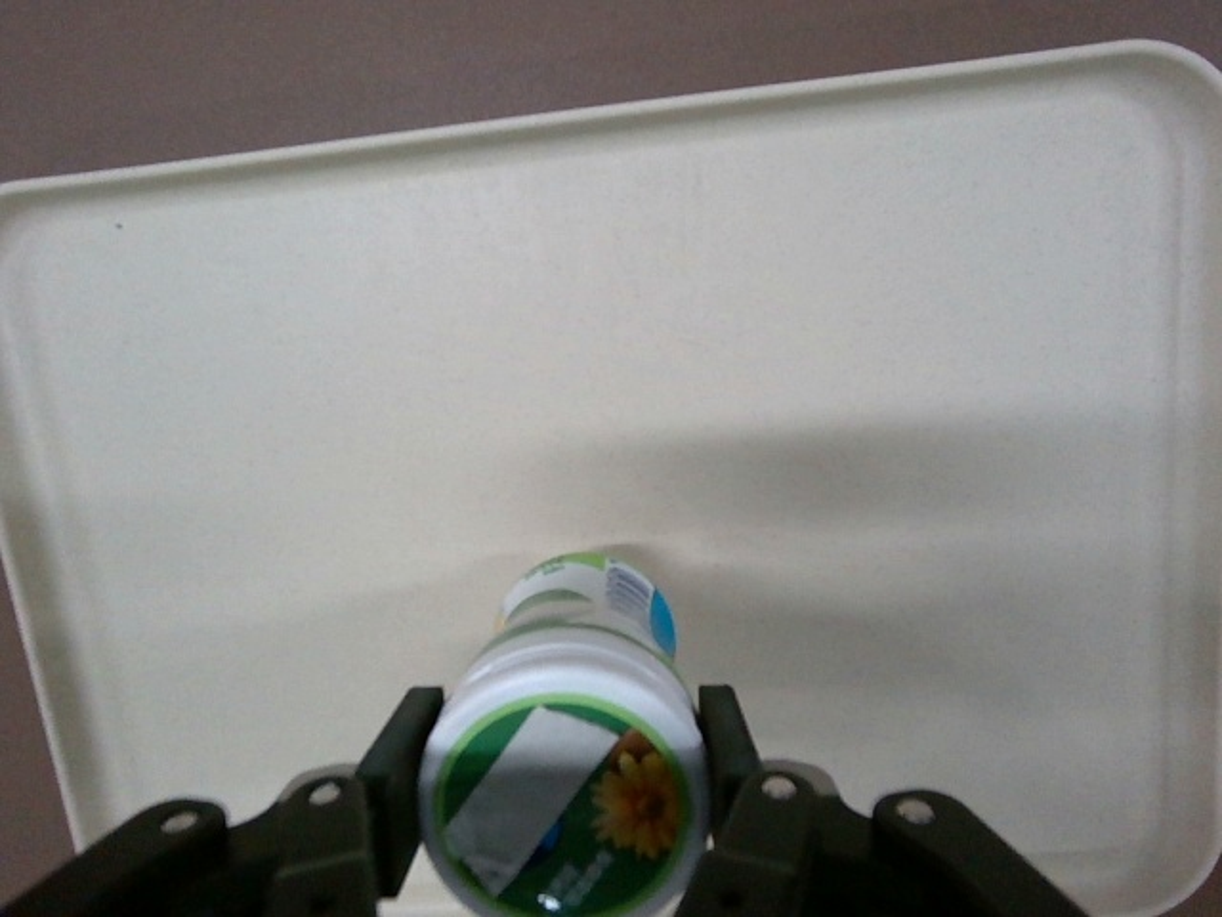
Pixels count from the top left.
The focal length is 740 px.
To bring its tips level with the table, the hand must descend 8.9 cm.
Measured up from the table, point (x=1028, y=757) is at 0.0 cm.
